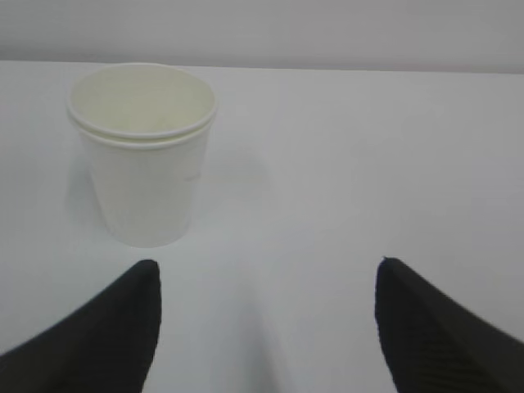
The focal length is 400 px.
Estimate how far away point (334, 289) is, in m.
0.24
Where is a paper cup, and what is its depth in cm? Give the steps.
Position in the image: (142, 118)
Edge pixels: (111, 231), (152, 64)
Size in the image = sqrt((152 - 111)^2 + (231 - 64)^2) = 172 px
Physical size: about 10.0 cm
Distance = focal length * physical size / size in the image = 400 * 10.0 / 172 = 23.3 cm
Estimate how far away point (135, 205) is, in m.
0.21
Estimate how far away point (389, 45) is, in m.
0.51
